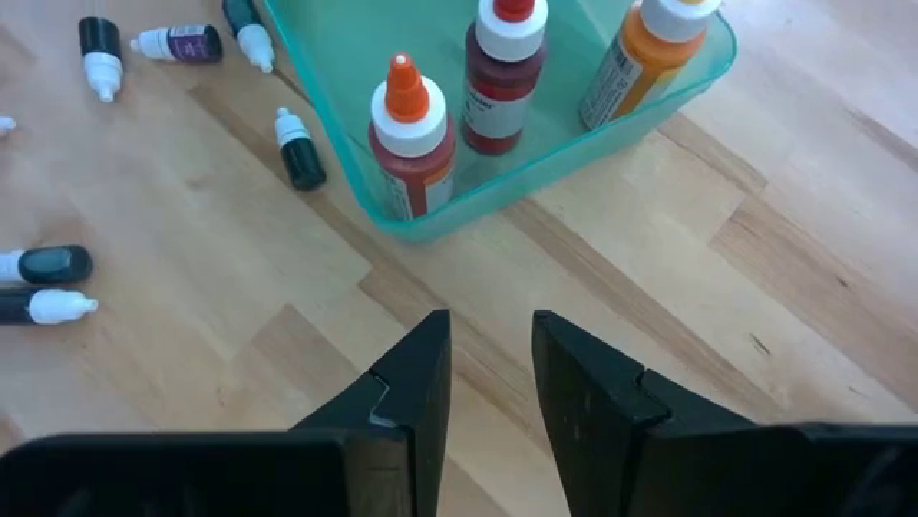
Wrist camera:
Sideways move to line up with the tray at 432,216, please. left: 2.1 centimetres
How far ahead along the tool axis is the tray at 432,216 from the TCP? about 9.7 centimetres
